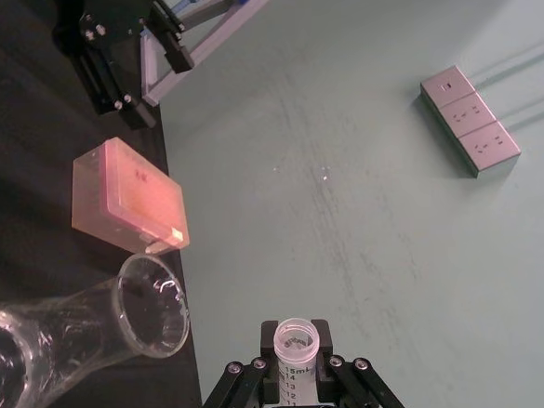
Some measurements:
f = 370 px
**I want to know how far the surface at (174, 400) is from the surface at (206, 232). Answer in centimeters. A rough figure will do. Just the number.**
57

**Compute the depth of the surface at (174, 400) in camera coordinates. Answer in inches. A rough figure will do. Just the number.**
15

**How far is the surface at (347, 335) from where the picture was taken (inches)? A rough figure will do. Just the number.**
28

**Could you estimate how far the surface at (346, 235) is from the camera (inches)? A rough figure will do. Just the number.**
31

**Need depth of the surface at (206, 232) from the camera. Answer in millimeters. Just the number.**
930

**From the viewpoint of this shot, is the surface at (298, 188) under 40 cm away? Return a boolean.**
false

